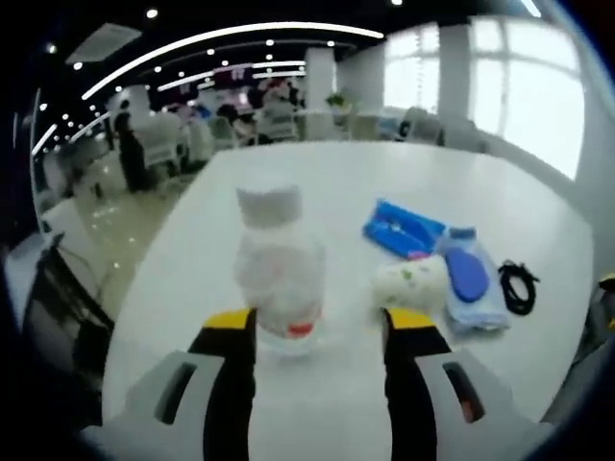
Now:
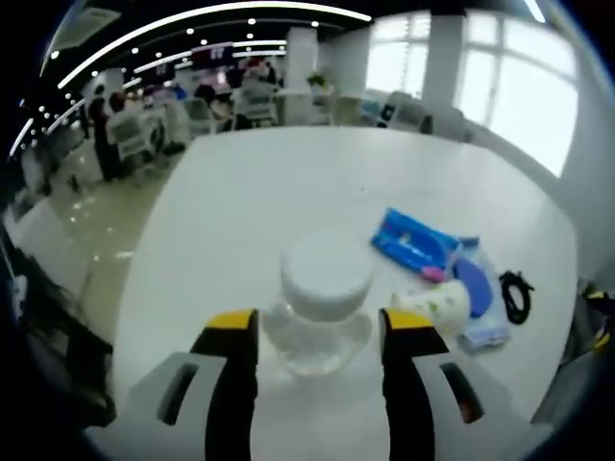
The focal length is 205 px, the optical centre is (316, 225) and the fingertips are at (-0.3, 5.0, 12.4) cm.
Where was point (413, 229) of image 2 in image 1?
[400, 215]
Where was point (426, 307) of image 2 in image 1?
[400, 276]
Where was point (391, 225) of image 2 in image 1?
[380, 214]
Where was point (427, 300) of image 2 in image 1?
[401, 268]
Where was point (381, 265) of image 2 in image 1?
[372, 252]
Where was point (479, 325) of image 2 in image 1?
[470, 309]
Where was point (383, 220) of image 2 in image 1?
[375, 211]
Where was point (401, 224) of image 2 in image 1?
[387, 212]
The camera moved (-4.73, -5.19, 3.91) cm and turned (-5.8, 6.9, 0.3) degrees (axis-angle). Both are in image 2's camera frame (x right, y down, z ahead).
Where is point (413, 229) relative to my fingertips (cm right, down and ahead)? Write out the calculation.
Match in image 1: (400, 215)
Lens distortion: too large to triangulate
Estimated depth ≈ 29.2 cm
Right of the camera ≈ 15.1 cm
Down from the camera ≈ 0.6 cm
From the fingertips = (right, down, depth) − fingertips = (15.1, 0.6, 29.2) − (-0.3, 5.0, 12.4) = (15.4, -4.4, 16.8) cm
Between the fingers? no
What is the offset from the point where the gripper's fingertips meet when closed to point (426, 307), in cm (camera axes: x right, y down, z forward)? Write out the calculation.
Match in image 1: (400, 276)
Lens distortion: too large to triangulate
Estimated depth ≈ 17.3 cm
Right of the camera ≈ 11.1 cm
Down from the camera ≈ 8.3 cm
From the fingertips = (right, down, depth) − fingertips = (11.1, 8.3, 17.3) − (-0.3, 5.0, 12.4) = (11.4, 3.3, 4.9) cm
Between the fingers? no
